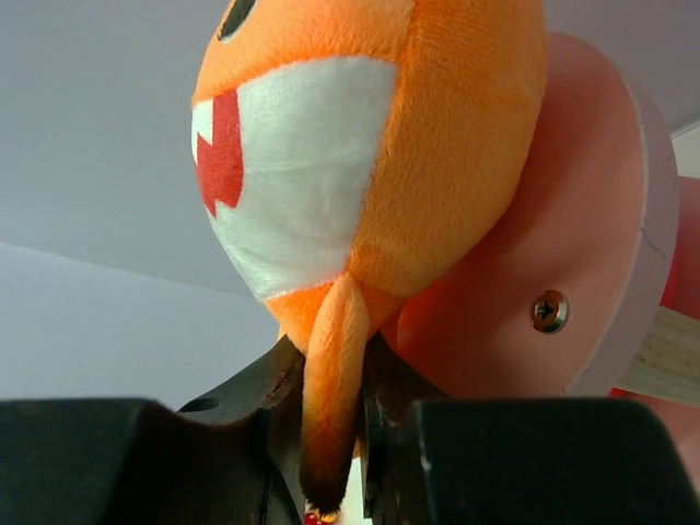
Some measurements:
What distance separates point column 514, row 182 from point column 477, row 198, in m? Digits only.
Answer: 0.014
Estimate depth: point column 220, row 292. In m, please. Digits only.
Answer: 1.109
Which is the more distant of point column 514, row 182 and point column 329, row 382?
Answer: point column 514, row 182
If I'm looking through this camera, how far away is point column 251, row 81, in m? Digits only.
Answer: 0.090
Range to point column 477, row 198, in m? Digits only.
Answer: 0.102
